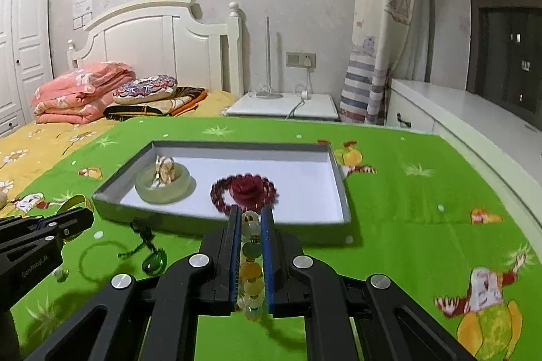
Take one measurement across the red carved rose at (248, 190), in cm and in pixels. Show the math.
True size ~ 3.9 cm
Endpoints: (230, 190), (263, 190)
Size in the image = 263 - 230 = 33 px
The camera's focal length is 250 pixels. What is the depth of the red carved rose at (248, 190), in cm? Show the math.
Depth = focal length * true size / size in the image = 250 * 3.9 / 33 = 29.5 cm
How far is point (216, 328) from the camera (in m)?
0.155
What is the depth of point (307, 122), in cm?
53.3
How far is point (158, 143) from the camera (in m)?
0.403
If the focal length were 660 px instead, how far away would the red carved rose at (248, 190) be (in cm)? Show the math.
Depth = focal length * true size / size in the image = 660 * 3.9 / 33 = 78.0 cm
